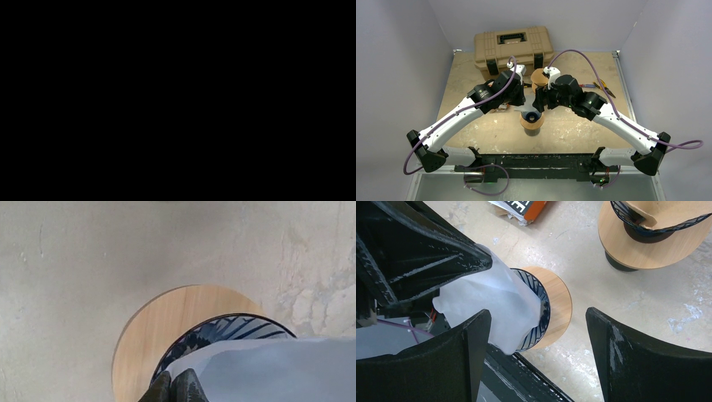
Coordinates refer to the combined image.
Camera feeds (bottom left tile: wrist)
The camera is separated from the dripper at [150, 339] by 9.7 inches.
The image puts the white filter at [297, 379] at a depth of 6.3 inches.
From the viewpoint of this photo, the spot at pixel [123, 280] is 15.0 inches away.
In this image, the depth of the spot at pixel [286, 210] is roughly 16.5 inches.
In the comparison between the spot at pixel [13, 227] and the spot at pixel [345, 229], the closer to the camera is the spot at pixel [13, 227].
